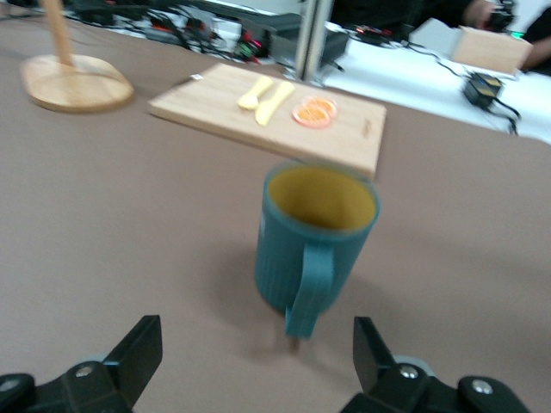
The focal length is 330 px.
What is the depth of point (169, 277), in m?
0.274
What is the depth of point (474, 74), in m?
0.840
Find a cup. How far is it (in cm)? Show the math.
Pixel: (320, 206)
Opposite edges: (268, 303), (337, 166)
Apparent size = sqrt((337 - 268)^2 + (303 - 166)^2) = 153 px
Physical size: about 11.7 cm
Distance from the camera = focal length * physical size / apparent size = 330 * 11.7 / 153 = 25.2 cm
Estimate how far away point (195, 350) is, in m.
0.231
